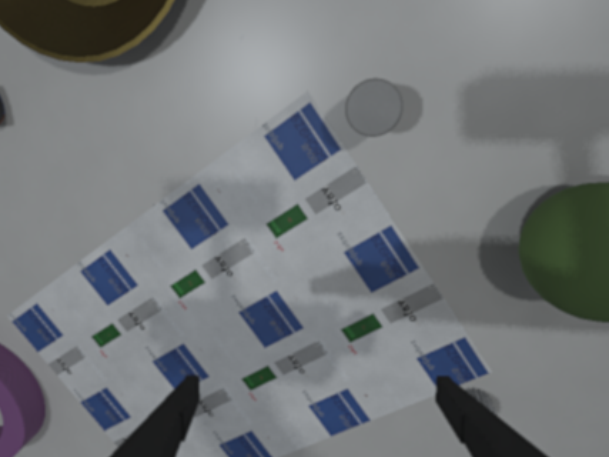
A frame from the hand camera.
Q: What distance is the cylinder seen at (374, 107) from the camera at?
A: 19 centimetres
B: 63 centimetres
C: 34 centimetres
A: A
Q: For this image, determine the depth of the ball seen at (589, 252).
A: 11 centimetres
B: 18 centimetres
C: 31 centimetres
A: B
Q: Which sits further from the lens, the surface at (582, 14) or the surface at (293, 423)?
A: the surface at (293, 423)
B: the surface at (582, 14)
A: A
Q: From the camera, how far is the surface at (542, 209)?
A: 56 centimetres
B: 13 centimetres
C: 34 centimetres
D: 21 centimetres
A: D
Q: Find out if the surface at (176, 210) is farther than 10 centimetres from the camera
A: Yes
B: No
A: A
